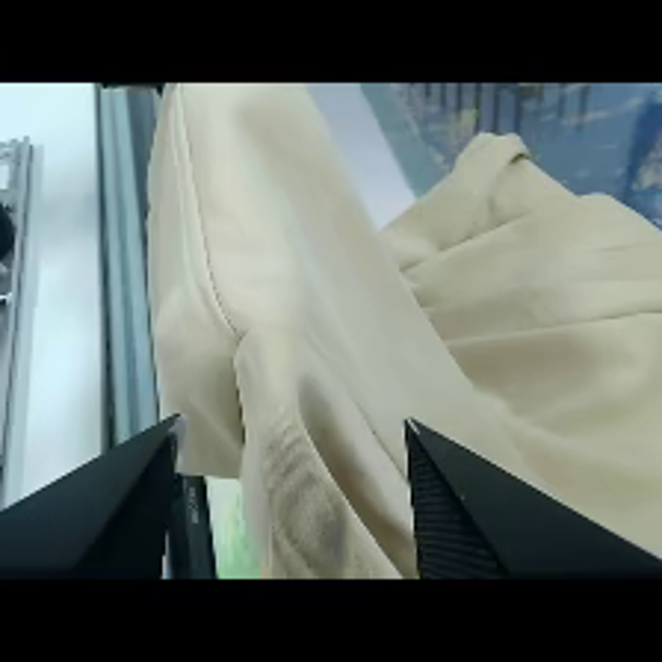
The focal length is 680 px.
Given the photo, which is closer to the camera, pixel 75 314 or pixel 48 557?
pixel 48 557

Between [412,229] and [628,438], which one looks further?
[412,229]

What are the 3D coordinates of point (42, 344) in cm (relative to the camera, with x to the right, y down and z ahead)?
(-21.9, -2.0, 60.6)

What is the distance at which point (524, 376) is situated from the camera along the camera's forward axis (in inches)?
18.01

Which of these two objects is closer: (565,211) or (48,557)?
(48,557)

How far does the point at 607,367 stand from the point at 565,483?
0.289 ft

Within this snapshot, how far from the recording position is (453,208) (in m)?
0.577

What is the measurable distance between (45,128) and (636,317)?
73.8cm

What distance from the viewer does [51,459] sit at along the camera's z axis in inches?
20.36

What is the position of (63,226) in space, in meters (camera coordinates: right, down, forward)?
(-0.238, -0.150, 0.721)

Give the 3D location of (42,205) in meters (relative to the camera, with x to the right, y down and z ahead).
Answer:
(-0.272, -0.179, 0.754)

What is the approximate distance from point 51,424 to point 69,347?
85mm

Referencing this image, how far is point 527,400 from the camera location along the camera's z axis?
45.0cm

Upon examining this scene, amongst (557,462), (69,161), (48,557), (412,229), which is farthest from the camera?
(69,161)

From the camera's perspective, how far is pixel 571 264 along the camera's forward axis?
1.647ft

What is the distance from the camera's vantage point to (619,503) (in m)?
0.393

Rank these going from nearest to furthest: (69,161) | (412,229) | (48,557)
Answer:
(48,557)
(412,229)
(69,161)

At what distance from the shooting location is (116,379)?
565mm

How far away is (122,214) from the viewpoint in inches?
28.27

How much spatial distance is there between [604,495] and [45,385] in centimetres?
43.1

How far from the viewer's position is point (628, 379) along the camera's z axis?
436 millimetres

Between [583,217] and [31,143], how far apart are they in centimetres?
65.1

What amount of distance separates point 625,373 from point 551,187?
0.192 m
